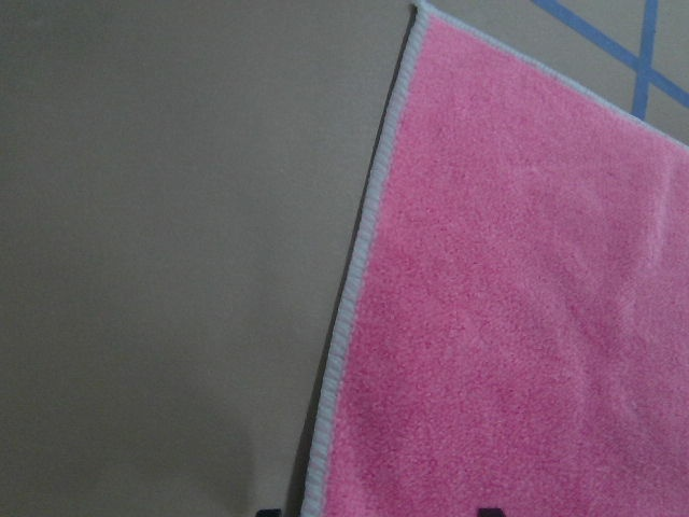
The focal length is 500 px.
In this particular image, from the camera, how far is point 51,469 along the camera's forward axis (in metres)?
0.151

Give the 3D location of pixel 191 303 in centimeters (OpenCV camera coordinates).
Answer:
(-5.3, 1.5, 17.3)

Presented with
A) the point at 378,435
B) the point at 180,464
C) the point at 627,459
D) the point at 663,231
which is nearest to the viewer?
the point at 180,464

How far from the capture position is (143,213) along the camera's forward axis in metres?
0.172

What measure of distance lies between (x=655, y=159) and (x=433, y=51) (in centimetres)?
13.6

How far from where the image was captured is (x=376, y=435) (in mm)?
187

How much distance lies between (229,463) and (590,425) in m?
0.157

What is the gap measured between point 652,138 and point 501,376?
16.2 centimetres

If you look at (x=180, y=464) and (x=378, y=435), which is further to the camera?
(x=378, y=435)

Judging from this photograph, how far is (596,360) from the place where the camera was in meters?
0.228

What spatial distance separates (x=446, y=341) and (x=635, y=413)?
0.342 ft

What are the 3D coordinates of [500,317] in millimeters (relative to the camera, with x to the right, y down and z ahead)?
(67, 24, 215)

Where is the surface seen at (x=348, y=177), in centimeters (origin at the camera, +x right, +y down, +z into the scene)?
(0.2, -3.4, 20.2)

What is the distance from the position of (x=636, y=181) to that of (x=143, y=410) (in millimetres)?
251

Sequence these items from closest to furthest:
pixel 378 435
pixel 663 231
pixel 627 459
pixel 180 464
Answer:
pixel 180 464, pixel 378 435, pixel 627 459, pixel 663 231

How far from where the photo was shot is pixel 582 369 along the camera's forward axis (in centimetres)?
22.5

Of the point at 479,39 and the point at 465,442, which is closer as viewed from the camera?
the point at 465,442

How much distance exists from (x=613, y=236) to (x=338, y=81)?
0.497 feet

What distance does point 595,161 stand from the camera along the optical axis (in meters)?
0.249

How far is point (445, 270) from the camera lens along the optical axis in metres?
0.209

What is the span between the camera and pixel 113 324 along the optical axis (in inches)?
6.41

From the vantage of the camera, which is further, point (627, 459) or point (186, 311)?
point (627, 459)

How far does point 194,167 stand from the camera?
0.180m
